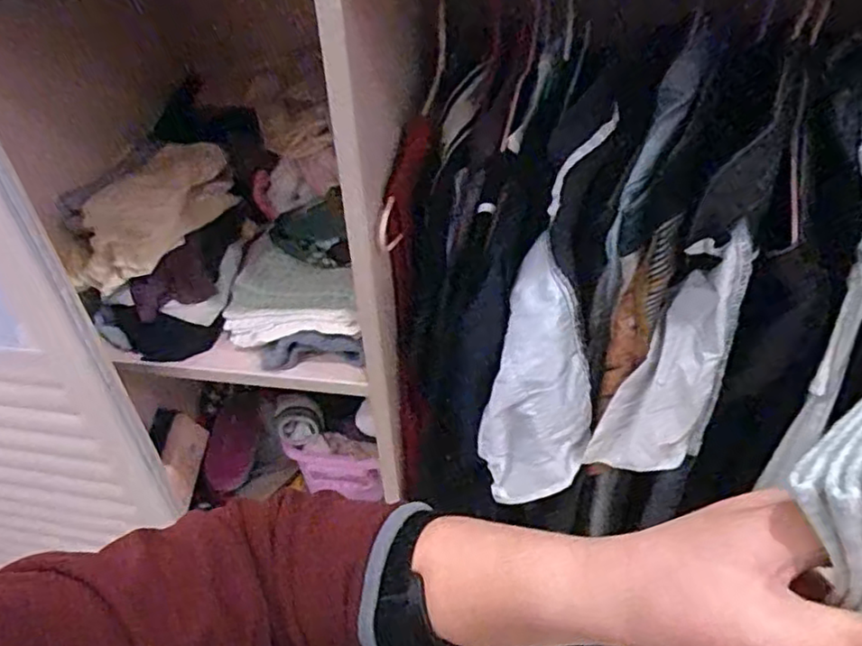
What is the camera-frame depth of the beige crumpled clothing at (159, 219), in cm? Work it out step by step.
Edges: (77, 279), (231, 176)
True span across the line of sight ≈ 22.8 cm
Apparent span = √((231 - 77)² + (279 - 176)²) = 185 px
Focal length ≈ 660 px
Distance = focal length · true span / apparent span = 660 · 22.8 / 185 = 81.3 cm
